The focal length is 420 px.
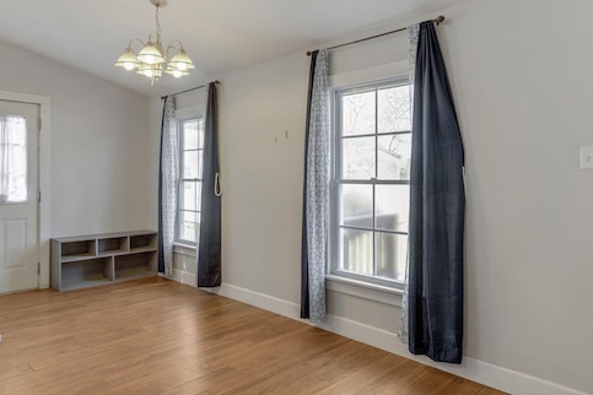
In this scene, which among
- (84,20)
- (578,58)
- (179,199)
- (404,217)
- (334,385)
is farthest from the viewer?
(179,199)

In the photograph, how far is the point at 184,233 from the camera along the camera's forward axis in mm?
5344

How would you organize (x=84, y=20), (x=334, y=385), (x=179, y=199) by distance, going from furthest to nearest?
(x=179, y=199) → (x=84, y=20) → (x=334, y=385)

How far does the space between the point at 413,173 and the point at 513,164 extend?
616 millimetres

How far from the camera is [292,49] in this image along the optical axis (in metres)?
3.77

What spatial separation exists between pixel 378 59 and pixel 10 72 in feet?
13.5

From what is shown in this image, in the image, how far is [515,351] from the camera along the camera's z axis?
2586 millimetres

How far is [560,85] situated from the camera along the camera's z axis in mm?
2353

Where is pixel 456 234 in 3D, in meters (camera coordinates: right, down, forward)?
(1.02, 0.24, 2.72)

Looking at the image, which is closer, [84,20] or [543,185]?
[543,185]

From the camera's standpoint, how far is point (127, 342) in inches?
133

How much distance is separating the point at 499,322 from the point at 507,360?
223 millimetres

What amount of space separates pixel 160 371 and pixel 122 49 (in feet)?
10.5

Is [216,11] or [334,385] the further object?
[216,11]

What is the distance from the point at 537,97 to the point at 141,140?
16.0ft

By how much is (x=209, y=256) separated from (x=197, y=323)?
0.94m

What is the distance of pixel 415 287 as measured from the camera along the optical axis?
288 cm

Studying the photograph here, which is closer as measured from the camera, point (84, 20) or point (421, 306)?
point (421, 306)

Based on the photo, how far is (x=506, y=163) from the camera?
2584 millimetres

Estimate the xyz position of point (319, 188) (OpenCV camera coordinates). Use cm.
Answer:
(20, -8, 353)

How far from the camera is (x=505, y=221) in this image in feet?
8.56

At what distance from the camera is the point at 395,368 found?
293cm

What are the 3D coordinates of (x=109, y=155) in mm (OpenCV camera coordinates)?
(-2452, -562, 5512)
